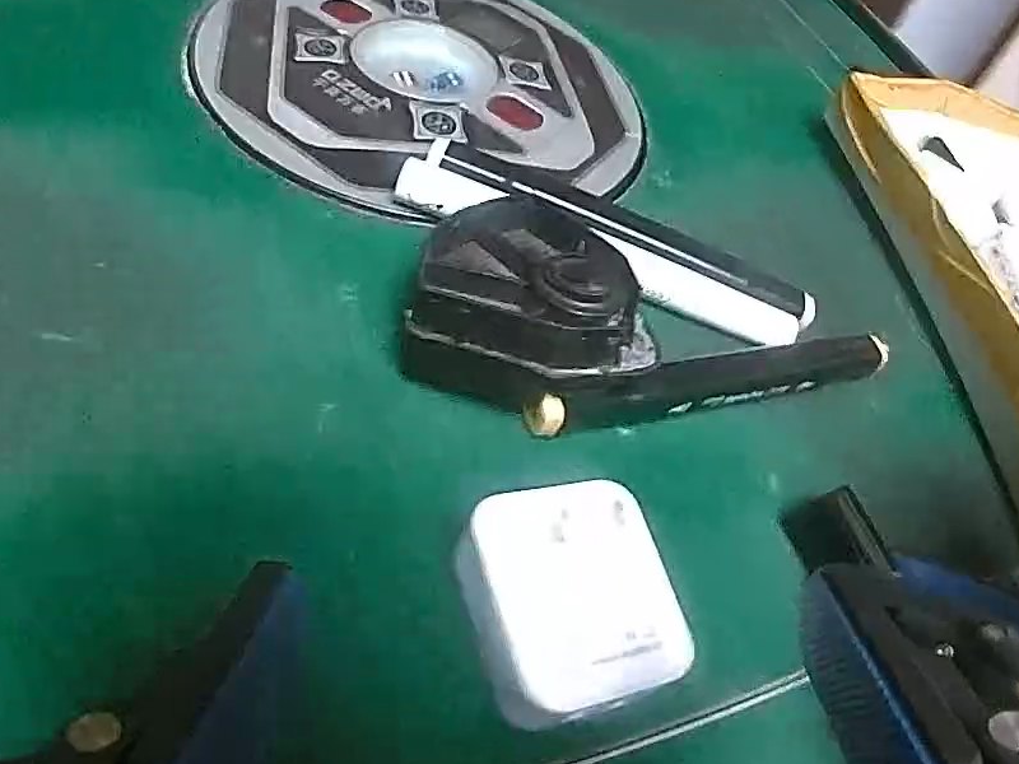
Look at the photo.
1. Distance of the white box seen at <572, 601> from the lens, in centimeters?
approx. 14.9 centimeters
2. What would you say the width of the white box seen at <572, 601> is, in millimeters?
approx. 41 millimeters
